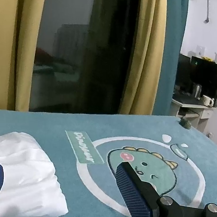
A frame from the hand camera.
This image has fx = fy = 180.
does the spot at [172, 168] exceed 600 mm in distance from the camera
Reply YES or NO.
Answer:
NO
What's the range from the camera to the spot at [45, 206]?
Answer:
208 mm
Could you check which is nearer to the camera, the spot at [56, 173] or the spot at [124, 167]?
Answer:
the spot at [124, 167]
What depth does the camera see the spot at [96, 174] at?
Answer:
364 mm
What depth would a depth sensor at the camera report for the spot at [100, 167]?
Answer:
388 mm
